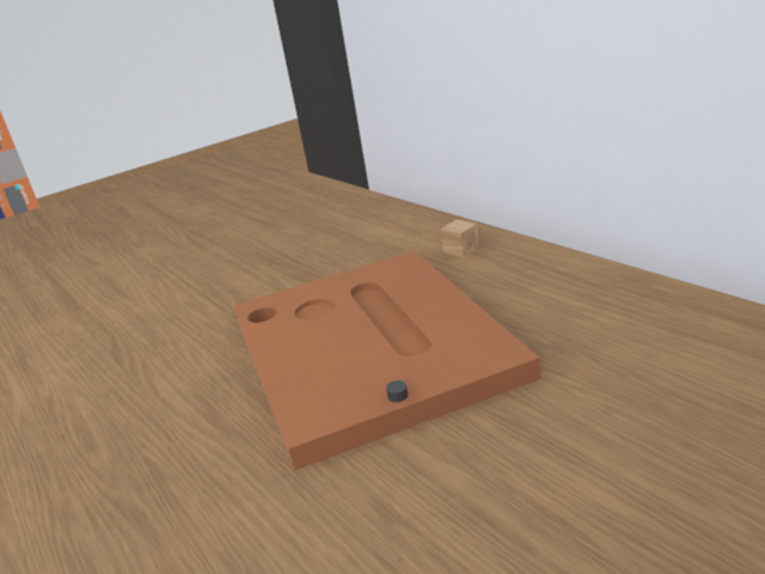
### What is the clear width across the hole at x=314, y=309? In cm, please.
~3.4 cm

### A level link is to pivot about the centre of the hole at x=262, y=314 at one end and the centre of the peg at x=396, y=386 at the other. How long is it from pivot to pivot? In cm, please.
~17.2 cm

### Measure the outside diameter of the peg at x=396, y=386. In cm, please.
~1.3 cm

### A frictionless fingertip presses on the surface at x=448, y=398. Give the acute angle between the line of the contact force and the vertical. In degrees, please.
~90 degrees

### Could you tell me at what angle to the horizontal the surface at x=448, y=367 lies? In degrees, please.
~0 degrees

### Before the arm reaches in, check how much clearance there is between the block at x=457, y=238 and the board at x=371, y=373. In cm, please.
~3.7 cm

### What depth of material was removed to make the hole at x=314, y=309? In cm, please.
~0.4 cm

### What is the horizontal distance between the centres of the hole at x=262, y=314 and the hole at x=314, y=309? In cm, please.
~4.4 cm

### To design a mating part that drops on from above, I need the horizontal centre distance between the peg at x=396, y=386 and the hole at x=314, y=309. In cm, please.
~14.6 cm

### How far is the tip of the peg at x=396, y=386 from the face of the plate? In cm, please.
~0.8 cm

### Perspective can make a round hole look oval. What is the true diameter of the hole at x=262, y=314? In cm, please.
~2.4 cm

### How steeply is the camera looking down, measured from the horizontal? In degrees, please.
~27 degrees

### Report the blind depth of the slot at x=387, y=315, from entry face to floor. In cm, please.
~0.6 cm

